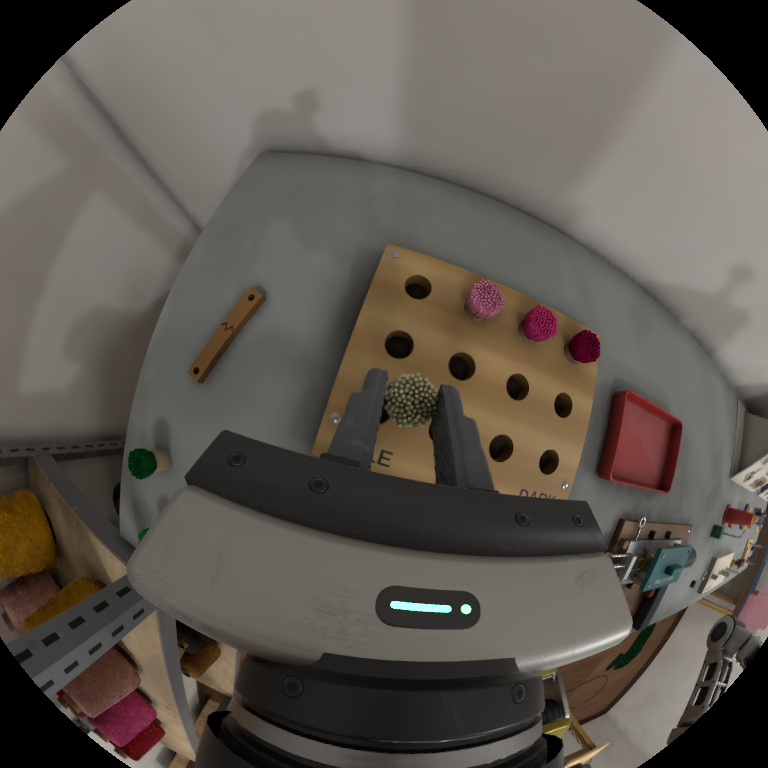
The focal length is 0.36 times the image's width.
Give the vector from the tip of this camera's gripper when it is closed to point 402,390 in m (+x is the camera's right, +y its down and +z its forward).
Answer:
(-0.005, -0.001, -0.016)

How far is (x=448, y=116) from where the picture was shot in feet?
0.56

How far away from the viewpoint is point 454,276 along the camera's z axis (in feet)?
0.72

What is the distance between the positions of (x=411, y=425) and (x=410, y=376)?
2.5 centimetres

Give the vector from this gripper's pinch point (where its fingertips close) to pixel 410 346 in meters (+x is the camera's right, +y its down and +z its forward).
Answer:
(0.007, -0.036, 0.075)

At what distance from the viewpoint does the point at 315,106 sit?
0.607 ft

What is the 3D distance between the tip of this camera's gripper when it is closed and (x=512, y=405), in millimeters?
107

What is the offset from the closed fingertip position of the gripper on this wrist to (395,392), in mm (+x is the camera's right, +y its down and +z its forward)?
(-9, 0, -14)

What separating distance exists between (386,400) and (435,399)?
0.03 m

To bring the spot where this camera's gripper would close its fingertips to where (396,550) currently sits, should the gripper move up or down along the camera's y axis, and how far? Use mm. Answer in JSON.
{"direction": "down", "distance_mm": 27}

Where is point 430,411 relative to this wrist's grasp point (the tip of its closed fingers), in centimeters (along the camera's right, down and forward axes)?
(0.9, 0.9, -1.3)

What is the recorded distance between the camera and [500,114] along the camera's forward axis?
5.89 inches

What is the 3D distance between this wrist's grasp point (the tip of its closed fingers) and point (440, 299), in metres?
0.10

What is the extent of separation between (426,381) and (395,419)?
0.03m

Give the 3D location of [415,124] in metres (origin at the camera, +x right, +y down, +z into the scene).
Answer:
(0.032, -0.264, 0.193)

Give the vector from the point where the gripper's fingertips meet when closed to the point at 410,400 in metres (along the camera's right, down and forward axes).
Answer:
(-0.001, 0.004, -0.015)

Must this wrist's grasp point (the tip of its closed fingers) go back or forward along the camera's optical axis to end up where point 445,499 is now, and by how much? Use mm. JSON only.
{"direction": "back", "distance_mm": 91}

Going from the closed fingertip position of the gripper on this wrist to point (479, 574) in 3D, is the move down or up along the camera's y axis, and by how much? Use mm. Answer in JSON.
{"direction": "down", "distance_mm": 33}

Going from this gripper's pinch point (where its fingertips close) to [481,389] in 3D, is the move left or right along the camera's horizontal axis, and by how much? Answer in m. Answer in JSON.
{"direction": "right", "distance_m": 0.062}

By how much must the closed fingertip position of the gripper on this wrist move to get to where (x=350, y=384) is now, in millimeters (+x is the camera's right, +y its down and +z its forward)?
(-40, -4, 54)
